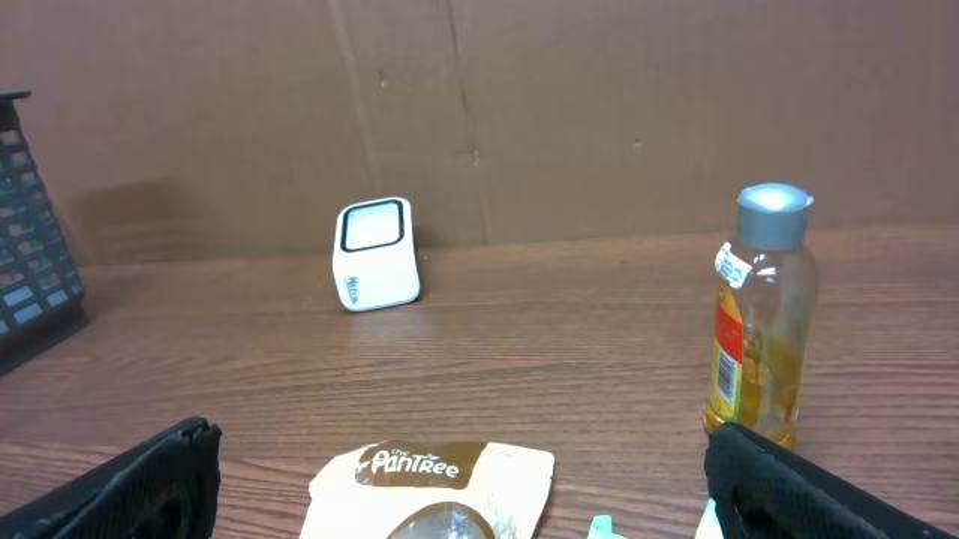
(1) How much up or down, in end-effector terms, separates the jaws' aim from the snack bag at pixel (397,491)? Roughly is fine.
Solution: Looks like 15 centimetres down.
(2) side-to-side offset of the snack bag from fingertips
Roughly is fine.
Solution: 4 centimetres left or so.
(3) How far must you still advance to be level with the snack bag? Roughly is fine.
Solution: It's 12 centimetres.
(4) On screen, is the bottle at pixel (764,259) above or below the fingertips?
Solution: In the photo, the bottle at pixel (764,259) is above the fingertips.
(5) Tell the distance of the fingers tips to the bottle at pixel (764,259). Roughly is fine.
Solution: Looks like 21 centimetres.
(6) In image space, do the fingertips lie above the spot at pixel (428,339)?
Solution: No.
